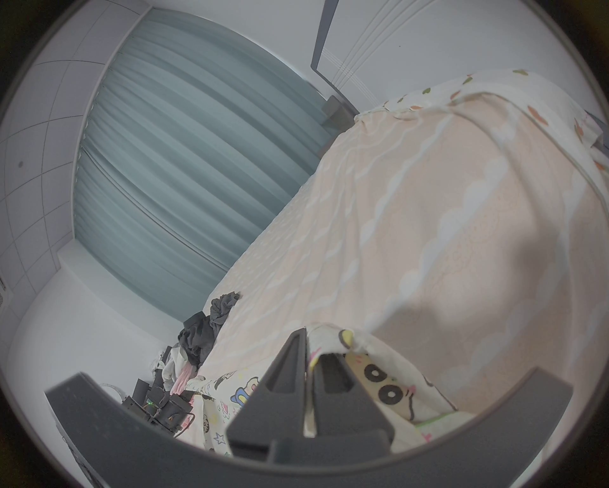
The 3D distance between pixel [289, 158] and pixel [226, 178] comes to 52 cm.
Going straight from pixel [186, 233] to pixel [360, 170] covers 169 cm.
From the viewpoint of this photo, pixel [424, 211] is 11 cm away.
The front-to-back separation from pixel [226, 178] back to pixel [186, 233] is 21 cm.
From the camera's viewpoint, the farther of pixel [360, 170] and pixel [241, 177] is pixel [241, 177].
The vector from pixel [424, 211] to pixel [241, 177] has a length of 133 cm.
